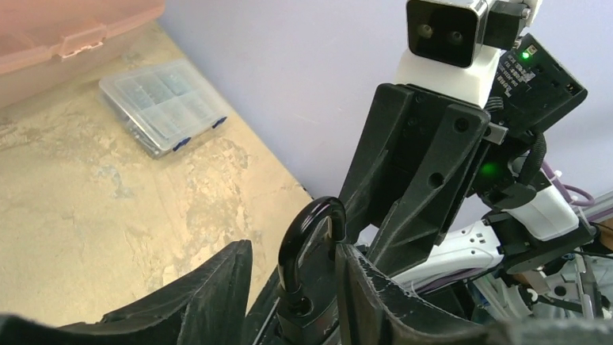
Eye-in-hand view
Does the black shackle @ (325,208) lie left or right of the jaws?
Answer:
Right, I think.
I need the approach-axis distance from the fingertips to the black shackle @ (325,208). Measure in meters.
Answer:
Something like 0.014 m.
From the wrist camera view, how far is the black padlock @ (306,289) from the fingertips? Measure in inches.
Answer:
approx 1.2 in
